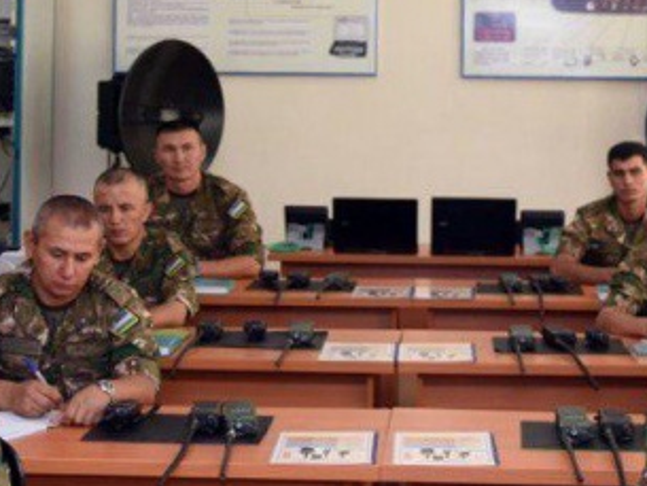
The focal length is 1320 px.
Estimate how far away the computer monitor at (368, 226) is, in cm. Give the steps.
Edge pixels: (329, 225), (418, 227)
Physical size ≈ 41.8 cm
Size in pixels = √((418 − 329)² + (227 − 225)²) = 89 px
Distance from the camera = focal length × physical size / size in pixels = 1320 × 41.8 / 89 = 620.0 cm
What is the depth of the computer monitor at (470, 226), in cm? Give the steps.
Edge pixels: (430, 226), (520, 227)
Physical size ≈ 42.0 cm
Size in pixels = √((520 − 430)² + (227 − 226)²) = 90 px
Distance from the camera = focal length × physical size / size in pixels = 1320 × 42.0 / 90 = 616.0 cm
